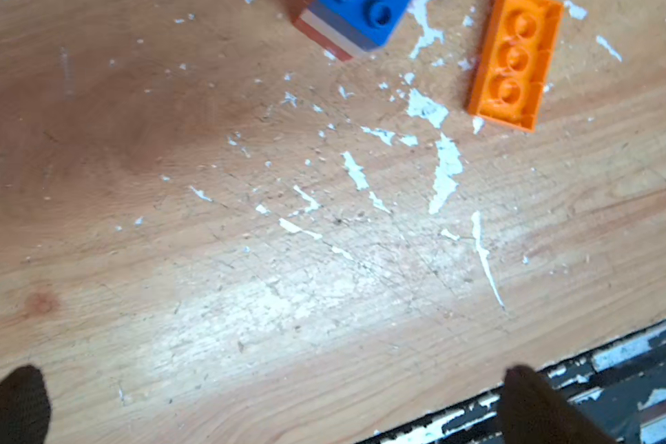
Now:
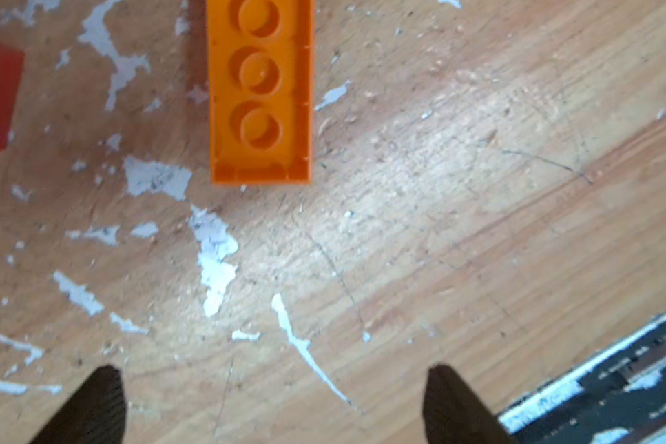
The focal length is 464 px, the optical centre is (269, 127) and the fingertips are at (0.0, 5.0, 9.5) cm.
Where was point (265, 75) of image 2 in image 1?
[519, 61]
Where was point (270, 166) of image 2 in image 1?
[510, 116]
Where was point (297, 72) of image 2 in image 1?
[536, 65]
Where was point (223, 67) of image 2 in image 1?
[495, 48]
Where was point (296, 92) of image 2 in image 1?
[534, 77]
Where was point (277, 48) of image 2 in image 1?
[530, 47]
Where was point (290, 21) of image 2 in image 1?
[539, 34]
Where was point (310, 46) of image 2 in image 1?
[549, 51]
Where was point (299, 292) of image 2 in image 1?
[490, 214]
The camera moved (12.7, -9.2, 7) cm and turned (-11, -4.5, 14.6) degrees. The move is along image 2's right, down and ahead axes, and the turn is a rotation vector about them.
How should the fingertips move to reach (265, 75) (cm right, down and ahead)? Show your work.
Match in image 1: (519, 61)
Lens distortion: small
With the camera's turn undone = (519, 61) rotated by (11, 4.5, -14.6) degrees = (546, -113)
Shift in x = 546 − 265 = 281 px
Pixels from centre = 546 − 269 = 277 px
Depth = (focal length × move right − pixels from centre × move ahead) / shift = (464 × 12.7 − 277 × 7) / 281 = (5892.8 − 1939) / 281 = 3953.8 / 281 = 14.1 cm
Right of the camera = (x − centre x) × depth / focal length = (265 − 269) × 14.1 / 464 = -0.1 cm
Down from the camera = (y − centre y) × depth / focal length = (75 − 127) × 14.1 / 464 = -1.6 cm
From the fingertips = (right, down, depth) − fingertips = (-0.1, -1.6, 14.1) − (0.0, 5.0, 9.5) = (-0.1, -6.6, 4.6) cm
If I closed now, would that point be between the fingertips? no
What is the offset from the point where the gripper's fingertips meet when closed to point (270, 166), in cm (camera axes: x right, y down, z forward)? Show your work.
Match in image 1: (510, 116)
Lens distortion: small
With the camera's turn undone = (510, 116) rotated by (11, 4.5, -14.6) degrees = (545, -48)
Shift in x = 545 − 270 = 275 px
Pixels from centre = 545 − 269 = 276 px
Depth = (focal length × move right − pixels from centre × move ahead) / shift = (464 × 12.7 − 276 × 7) / 275 = (5892.8 − 1932) / 275 = 3960.8 / 275 = 14.4 cm
Right of the camera = (x − centre x) × depth / focal length = (270 − 269) × 14.4 / 464 = 0.0 cm
Down from the camera = (y − centre y) × depth / focal length = (166 − 127) × 14.4 / 464 = 1.2 cm
From the fingertips = (right, down, depth) − fingertips = (0.0, 1.2, 14.4) − (0.0, 5.0, 9.5) = (0.0, -3.8, 4.9) cm
If I closed now, would that point be between the fingertips? no
